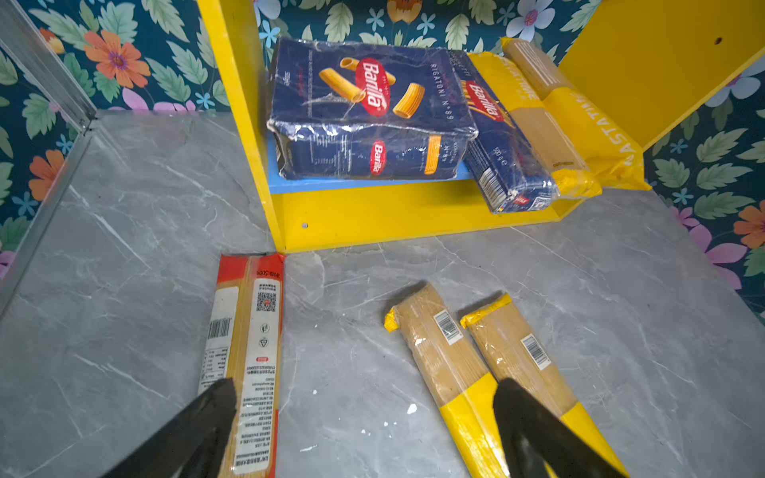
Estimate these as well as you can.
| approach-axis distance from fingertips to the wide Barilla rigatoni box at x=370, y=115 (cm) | 22 |
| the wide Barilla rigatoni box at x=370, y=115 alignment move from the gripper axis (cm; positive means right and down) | 1, -7 |
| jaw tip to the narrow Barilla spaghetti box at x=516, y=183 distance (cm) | 26 |
